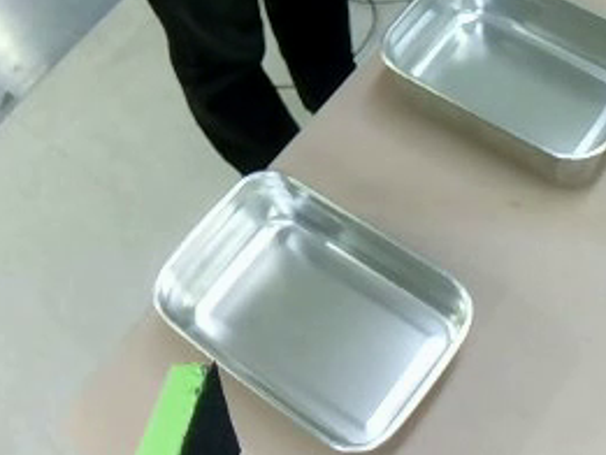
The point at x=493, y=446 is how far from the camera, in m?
Approximately 0.511 m.

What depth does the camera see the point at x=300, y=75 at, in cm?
Approximately 149.2 cm.

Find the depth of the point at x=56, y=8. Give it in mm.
Maybe 2056 mm.

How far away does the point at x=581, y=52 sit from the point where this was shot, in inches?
The point at x=581, y=52 sits about 23.5 in away.

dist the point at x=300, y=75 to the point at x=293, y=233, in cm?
Roughly 94.9 cm in a straight line.

